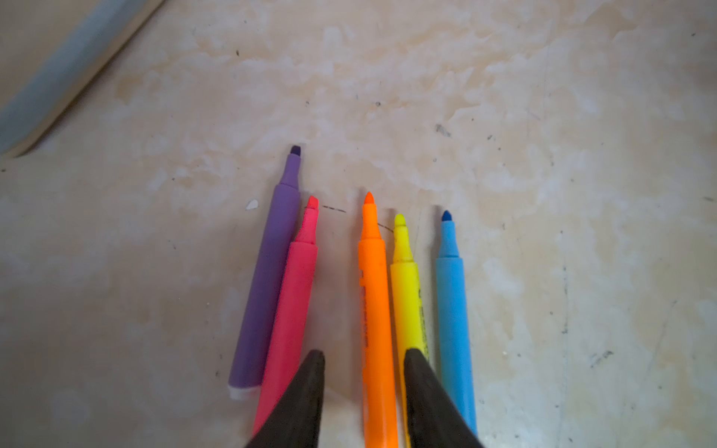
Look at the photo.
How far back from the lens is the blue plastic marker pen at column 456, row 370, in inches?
I'd say 4.8 inches.
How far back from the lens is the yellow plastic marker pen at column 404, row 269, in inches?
I'd say 5.1 inches.
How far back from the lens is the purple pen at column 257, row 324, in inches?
I'd say 4.7 inches.
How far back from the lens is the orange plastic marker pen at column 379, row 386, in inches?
I'd say 4.6 inches.
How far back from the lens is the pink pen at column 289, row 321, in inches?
I'd say 4.8 inches.
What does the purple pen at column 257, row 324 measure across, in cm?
It's about 1.4 centimeters across.
